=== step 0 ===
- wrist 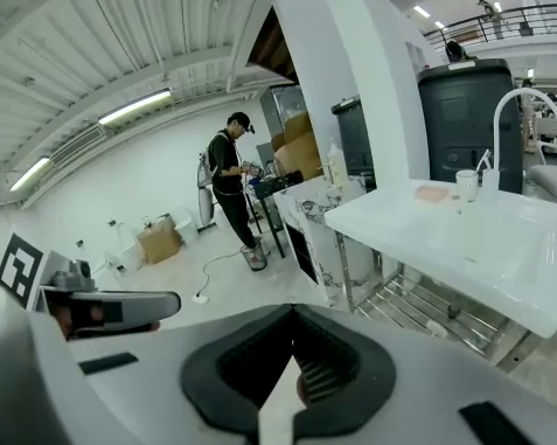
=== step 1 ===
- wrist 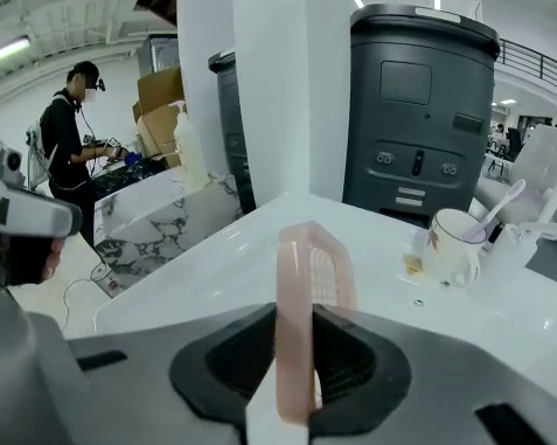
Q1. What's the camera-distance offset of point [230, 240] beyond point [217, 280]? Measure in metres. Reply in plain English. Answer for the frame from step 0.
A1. How much farther point [230, 240] is than point [217, 280] from the camera: 1.00 m.

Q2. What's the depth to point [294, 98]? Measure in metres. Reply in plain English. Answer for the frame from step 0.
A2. The camera is separated from point [294, 98] by 2.17 m.

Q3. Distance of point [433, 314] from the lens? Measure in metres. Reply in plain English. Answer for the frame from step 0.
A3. In camera coordinates, point [433, 314] has a depth of 0.77 m.

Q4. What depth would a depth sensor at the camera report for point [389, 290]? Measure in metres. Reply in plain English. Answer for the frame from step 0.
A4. The camera sees point [389, 290] at a depth of 1.06 m.

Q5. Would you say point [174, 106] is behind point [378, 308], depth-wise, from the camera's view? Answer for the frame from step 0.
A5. yes

